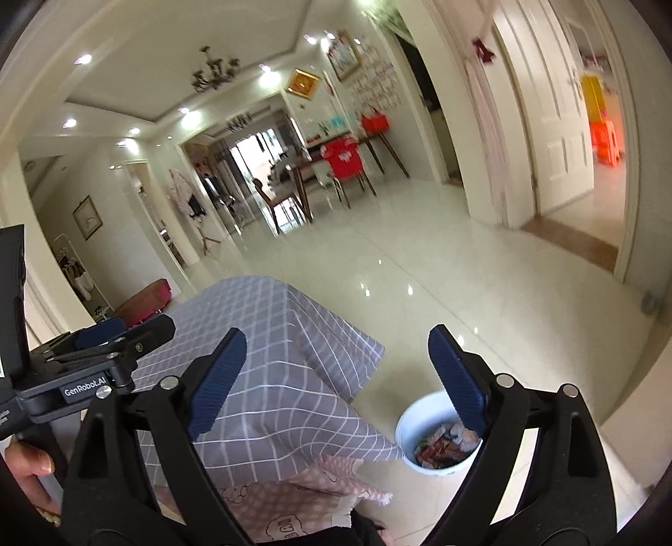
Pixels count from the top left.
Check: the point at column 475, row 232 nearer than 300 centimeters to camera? yep
